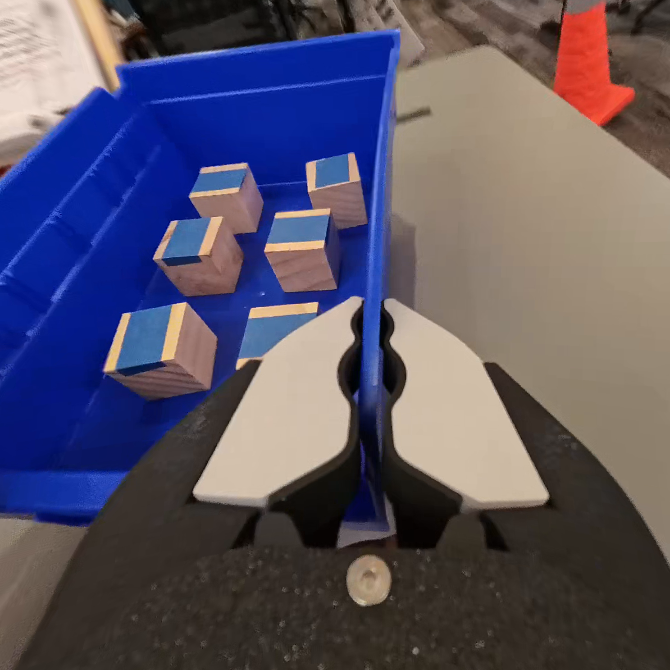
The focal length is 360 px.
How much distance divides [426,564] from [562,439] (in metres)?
0.04

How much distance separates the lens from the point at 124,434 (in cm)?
22.3

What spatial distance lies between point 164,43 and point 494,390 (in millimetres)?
1940

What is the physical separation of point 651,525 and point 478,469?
5.80 inches

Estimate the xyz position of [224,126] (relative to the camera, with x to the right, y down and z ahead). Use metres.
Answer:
(-0.086, -0.170, 0.304)

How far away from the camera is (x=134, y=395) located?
236 millimetres

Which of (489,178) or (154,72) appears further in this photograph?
(489,178)

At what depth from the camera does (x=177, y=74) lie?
281 mm

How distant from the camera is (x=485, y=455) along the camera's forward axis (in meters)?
0.07

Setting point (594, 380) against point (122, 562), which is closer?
point (122, 562)

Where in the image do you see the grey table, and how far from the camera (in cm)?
(596, 317), 20.9 cm

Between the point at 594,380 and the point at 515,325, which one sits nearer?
the point at 594,380

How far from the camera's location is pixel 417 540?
164mm

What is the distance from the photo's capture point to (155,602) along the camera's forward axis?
51 mm

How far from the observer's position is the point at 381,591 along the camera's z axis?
1.96 inches

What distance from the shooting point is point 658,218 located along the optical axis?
0.781 ft

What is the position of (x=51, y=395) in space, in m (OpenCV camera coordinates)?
(-0.153, 0.033, 0.220)

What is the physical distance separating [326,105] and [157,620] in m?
0.32
